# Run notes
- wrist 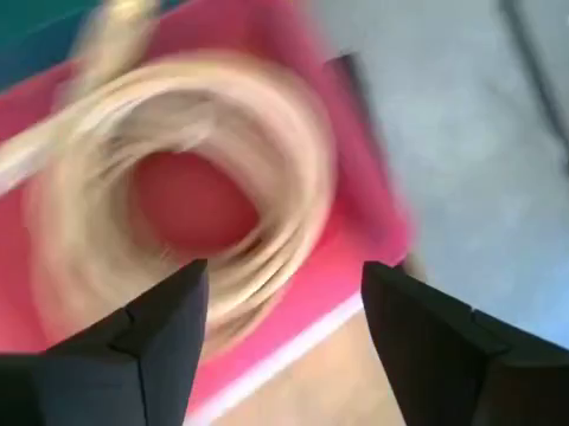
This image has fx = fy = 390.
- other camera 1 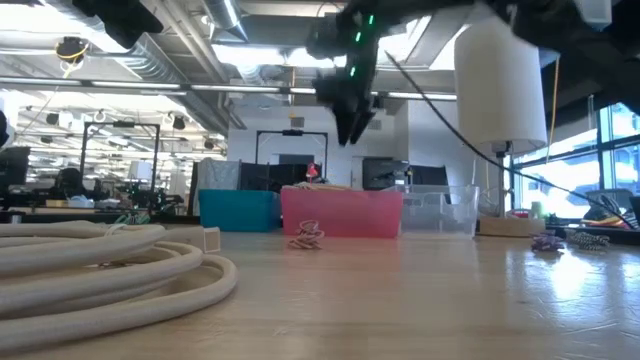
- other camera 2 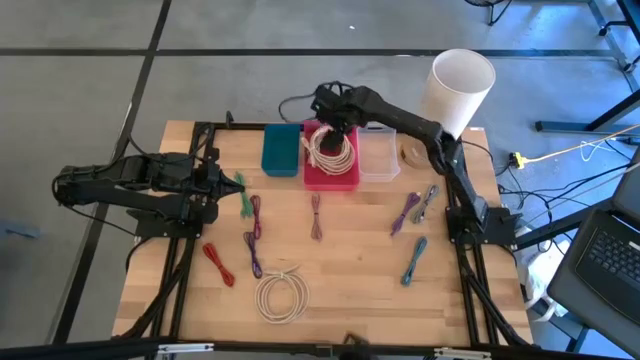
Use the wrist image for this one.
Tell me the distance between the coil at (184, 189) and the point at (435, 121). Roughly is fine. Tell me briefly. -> Estimated: 132 cm.
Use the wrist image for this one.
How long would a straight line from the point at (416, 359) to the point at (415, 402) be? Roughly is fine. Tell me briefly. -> ~1 cm
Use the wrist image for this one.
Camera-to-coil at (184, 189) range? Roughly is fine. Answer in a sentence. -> It's roughly 23 cm from the lens.
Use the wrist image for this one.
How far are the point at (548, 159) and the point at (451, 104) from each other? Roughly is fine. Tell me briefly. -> Close to 49 cm.
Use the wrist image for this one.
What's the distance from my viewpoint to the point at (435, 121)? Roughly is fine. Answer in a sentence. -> I'd say 138 cm.
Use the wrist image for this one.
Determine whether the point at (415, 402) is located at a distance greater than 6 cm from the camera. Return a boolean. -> True
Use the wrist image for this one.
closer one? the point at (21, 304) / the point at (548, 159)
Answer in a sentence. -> It looks like the point at (21, 304) is nearer.
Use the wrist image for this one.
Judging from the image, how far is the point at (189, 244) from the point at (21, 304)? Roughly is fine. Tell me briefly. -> Around 10 cm, point to point.
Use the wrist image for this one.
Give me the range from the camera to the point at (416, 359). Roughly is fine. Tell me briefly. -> Approximately 8 cm.
